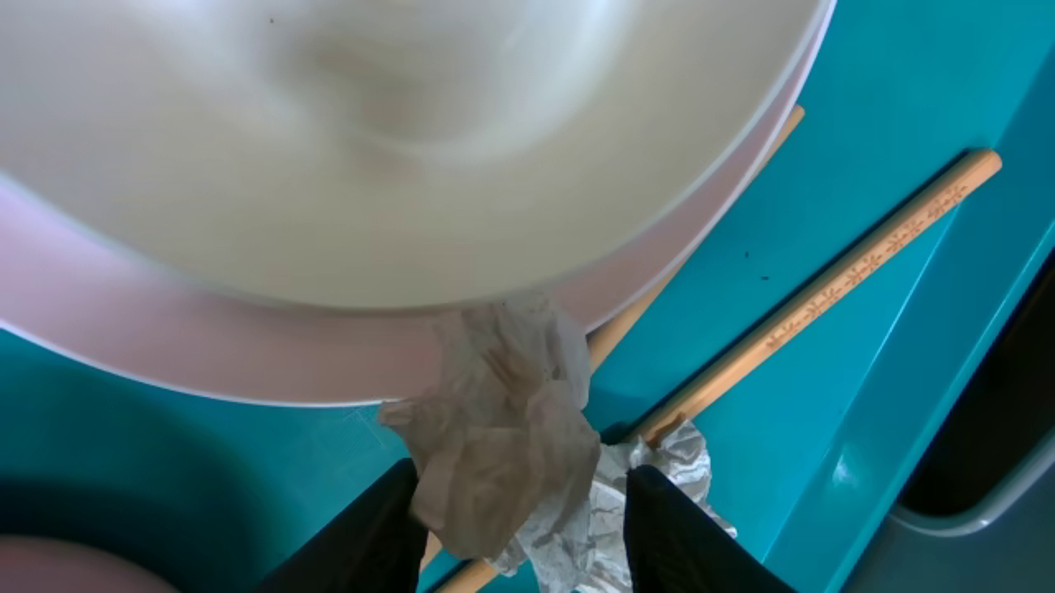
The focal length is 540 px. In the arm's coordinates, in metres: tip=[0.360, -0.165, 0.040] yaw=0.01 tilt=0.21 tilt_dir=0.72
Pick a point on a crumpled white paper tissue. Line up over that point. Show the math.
Crumpled white paper tissue: pixel (495, 445)
Where the gripper would land: (524, 487)
Error right in the image ~ -0.006 m
Error up in the image ~ 0.014 m
Image right, in the arm's axes = (cos(yaw), sin(yaw)) = (cos(0.01), sin(0.01)) = (1.000, 0.010)
Image up, in the arm's axes = (-sin(yaw), cos(yaw)) = (-0.010, 1.000)
Move = error right * image right + error up * image up = -0.006 * (1.000, 0.010) + 0.014 * (-0.010, 1.000) = (-0.006, 0.014) m
Goal = tip + move = (0.360, -0.165) + (-0.006, 0.014) = (0.354, -0.151) m
Distance to move = sqrt((-0.006)**2 + 0.014**2) = 0.015 m
Lined up before moving (within 0.02 m)? 0.015 < 0.02, so yes
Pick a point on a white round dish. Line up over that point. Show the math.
White round dish: pixel (412, 165)
Where the gripper would land: (524, 487)
Error right in the image ~ -0.018 m
Error up in the image ~ 0.052 m
Image right, in the arm's axes = (cos(yaw), sin(yaw)) = (cos(0.01), sin(0.01)) = (1.000, 0.010)
Image up, in the arm's axes = (-sin(yaw), cos(yaw)) = (-0.010, 1.000)
Move = error right * image right + error up * image up = -0.018 * (1.000, 0.010) + 0.052 * (-0.010, 1.000) = (-0.019, 0.052) m
Goal = tip + move = (0.360, -0.165) + (-0.019, 0.052) = (0.341, -0.113) m
Distance to move = sqrt((-0.019)**2 + 0.052**2) = 0.055 m
Lined up before moving (within 0.02 m)? 0.055 >= 0.02, so no
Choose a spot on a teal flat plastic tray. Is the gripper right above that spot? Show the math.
Teal flat plastic tray: pixel (940, 83)
Where the gripper would land: (524, 487)
Error right in the image ~ 0.107 m
Error up in the image ~ 0.072 m
Image right, in the arm's axes = (cos(yaw), sin(yaw)) = (cos(0.01), sin(0.01)) = (1.000, 0.010)
Image up, in the arm's axes = (-sin(yaw), cos(yaw)) = (-0.010, 1.000)
Move = error right * image right + error up * image up = 0.107 * (1.000, 0.010) + 0.072 * (-0.010, 1.000) = (0.106, 0.073) m
Goal = tip + move = (0.360, -0.165) + (0.106, 0.073) = (0.466, -0.092) m
Distance to move = sqrt(0.106**2 + 0.073**2) = 0.129 m
Lined up (within 0.02 m)? 0.129 >= 0.02, so no
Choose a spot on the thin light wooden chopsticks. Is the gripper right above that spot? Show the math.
Thin light wooden chopsticks: pixel (858, 264)
Where the gripper would land: (524, 487)
Error right in the image ~ 0.091 m
Error up in the image ~ 0.028 m
Image right, in the arm's axes = (cos(yaw), sin(yaw)) = (cos(0.01), sin(0.01)) = (1.000, 0.010)
Image up, in the arm's axes = (-sin(yaw), cos(yaw)) = (-0.010, 1.000)
Move = error right * image right + error up * image up = 0.091 * (1.000, 0.010) + 0.028 * (-0.010, 1.000) = (0.091, 0.029) m
Goal = tip + move = (0.360, -0.165) + (0.091, 0.029) = (0.451, -0.136) m
Distance to move = sqrt(0.091**2 + 0.029**2) = 0.096 m
Lined up (within 0.02 m)? 0.096 >= 0.02, so no
